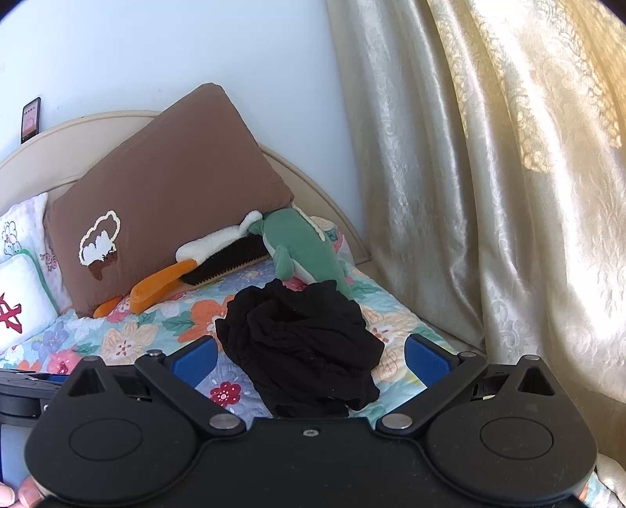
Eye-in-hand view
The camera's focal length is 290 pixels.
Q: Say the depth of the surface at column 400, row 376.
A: 0.325 meters
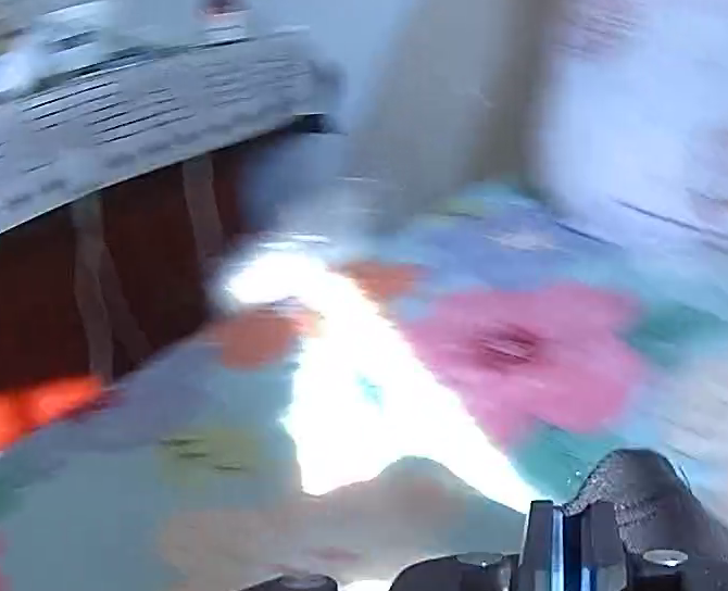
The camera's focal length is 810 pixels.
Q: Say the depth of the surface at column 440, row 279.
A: 0.529 meters
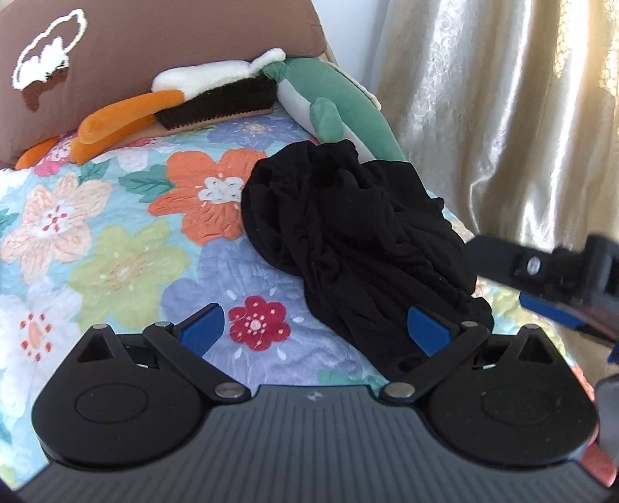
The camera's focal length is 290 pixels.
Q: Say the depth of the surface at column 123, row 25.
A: 0.256 meters
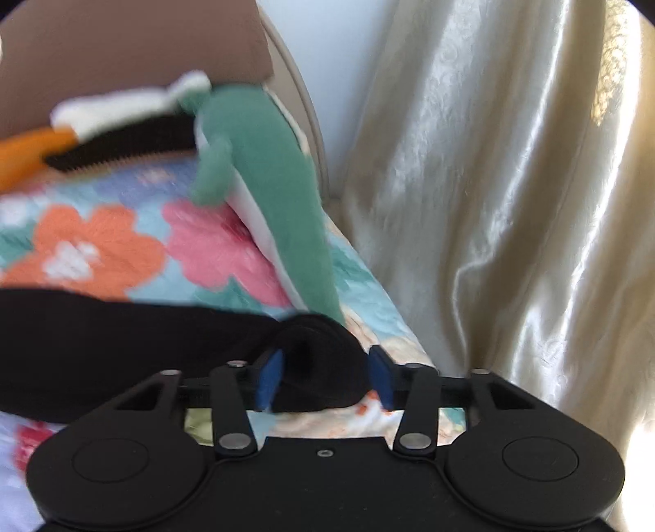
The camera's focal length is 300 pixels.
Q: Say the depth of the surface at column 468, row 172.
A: 0.436 meters
